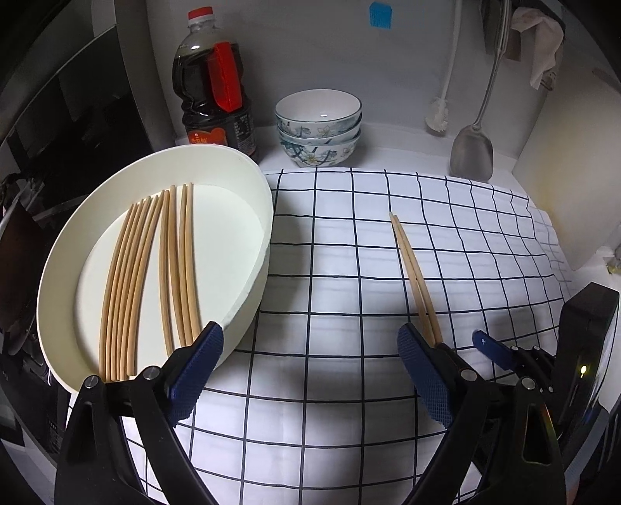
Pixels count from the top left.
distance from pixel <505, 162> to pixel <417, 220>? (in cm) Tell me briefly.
approx 35.2 cm
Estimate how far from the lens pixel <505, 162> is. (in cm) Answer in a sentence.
It's 36.2 cm away.
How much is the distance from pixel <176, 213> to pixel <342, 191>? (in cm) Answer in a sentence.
I'd say 20.8 cm.
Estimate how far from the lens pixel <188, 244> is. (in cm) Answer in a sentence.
Its depth is about 22.1 cm.
